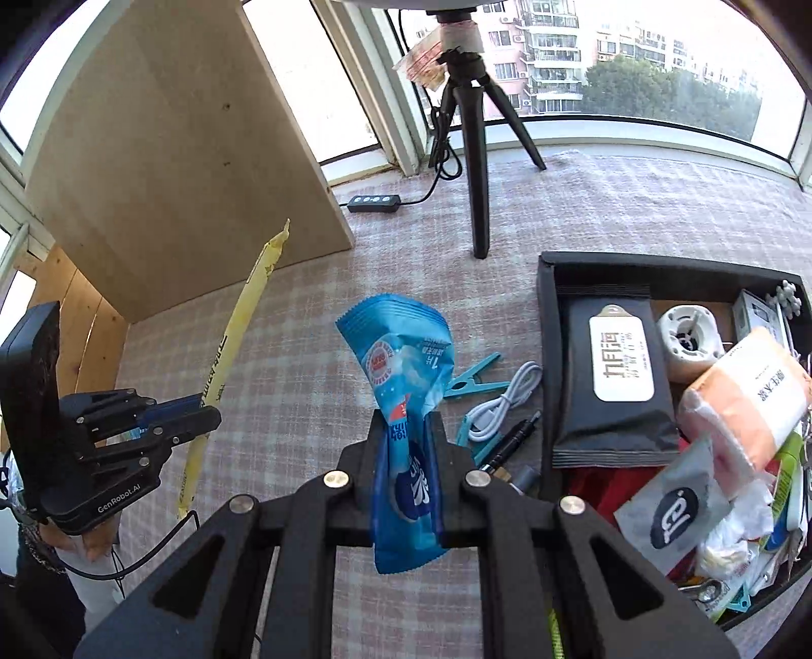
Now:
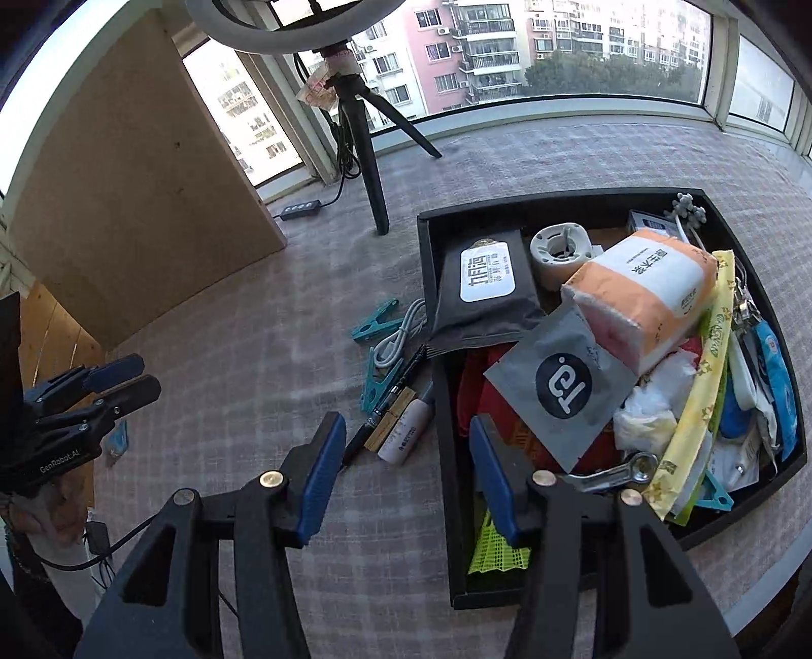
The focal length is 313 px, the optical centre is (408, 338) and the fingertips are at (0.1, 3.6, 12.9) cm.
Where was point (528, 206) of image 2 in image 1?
[661, 270]
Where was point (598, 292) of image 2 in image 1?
[725, 412]
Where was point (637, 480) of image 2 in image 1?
[704, 599]
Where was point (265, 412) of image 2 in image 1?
[319, 457]
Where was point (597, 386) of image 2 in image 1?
[698, 519]
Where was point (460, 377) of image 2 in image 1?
[571, 478]
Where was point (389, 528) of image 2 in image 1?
[452, 602]
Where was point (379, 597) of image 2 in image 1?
[426, 655]
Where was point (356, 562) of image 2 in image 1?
[408, 627]
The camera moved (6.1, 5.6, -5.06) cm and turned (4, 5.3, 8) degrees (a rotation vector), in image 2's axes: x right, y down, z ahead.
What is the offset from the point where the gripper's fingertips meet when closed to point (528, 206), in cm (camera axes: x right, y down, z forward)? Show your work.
Same point in image 1: (661, 270)
Lens distortion: too large to triangulate
Depth ≈ 25.2 cm
Right of the camera ≈ 11.0 cm
Down from the camera ≈ -12.1 cm
Offset = (right, down, depth) − fingertips = (11.0, -12.1, 25.2) − (0.1, 3.6, 12.9) = (10.9, -15.7, 12.3) cm
If I closed now, would that point be between the fingertips? no
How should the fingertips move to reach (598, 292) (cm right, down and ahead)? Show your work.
Same point in image 1: (725, 412)
Lens distortion: too large to triangulate
Depth ≈ 17.1 cm
Right of the camera ≈ 12.1 cm
Down from the camera ≈ -2.9 cm
Offset = (right, down, depth) − fingertips = (12.1, -2.9, 17.1) − (0.1, 3.6, 12.9) = (12.0, -6.5, 4.2) cm
If I closed now, would that point be between the fingertips? no
